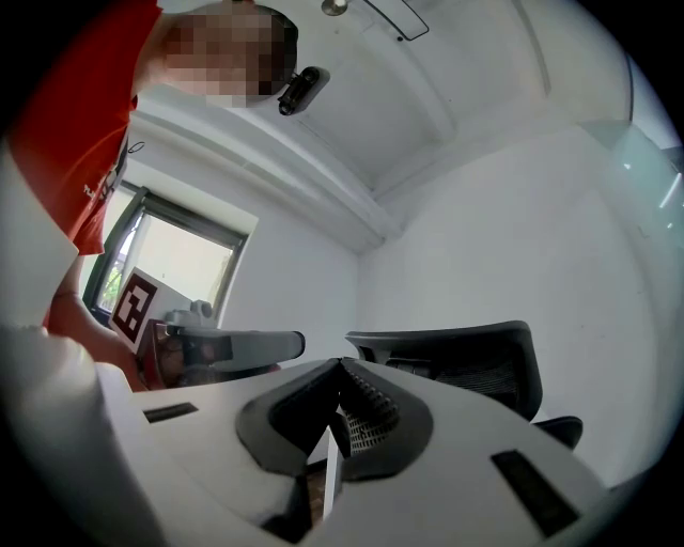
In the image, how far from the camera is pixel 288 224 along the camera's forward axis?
1.215 metres

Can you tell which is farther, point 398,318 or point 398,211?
point 398,211

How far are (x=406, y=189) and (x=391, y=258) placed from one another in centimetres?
87.6

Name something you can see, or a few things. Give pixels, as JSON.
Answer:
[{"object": "chair", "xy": [454, 359]}]

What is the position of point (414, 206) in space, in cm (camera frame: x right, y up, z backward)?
(72.6, 67.6, -149.4)

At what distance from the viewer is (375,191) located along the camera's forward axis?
2118 mm

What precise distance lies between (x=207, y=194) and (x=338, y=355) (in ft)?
4.933

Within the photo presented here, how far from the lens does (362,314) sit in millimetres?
1447

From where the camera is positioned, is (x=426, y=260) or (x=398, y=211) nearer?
(x=426, y=260)

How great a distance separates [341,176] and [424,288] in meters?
1.024

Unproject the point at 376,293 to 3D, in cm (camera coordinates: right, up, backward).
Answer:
(30.9, -18.3, -143.6)

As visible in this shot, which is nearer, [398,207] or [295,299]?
[295,299]

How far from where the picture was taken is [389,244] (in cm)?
154.2

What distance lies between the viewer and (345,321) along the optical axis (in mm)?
1366

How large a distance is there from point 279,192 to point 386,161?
5.615 feet

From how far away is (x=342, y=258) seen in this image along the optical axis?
1571 mm

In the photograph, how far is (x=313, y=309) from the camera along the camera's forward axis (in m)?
1.165

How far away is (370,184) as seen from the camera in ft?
7.280
